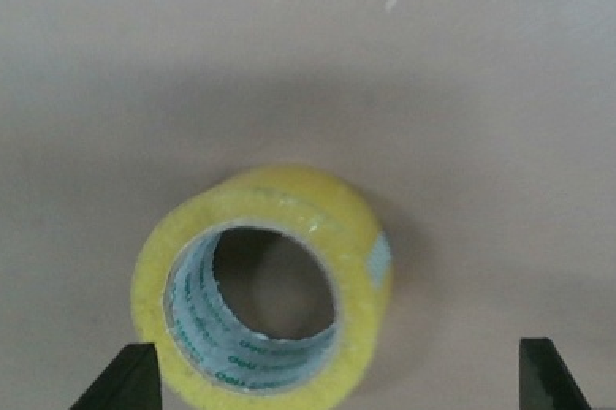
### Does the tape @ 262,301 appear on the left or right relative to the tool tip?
left

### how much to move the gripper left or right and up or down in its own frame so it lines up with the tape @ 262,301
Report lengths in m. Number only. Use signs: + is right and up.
(-0.046, -0.040)

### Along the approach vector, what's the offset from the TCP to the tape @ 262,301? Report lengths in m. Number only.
0.133

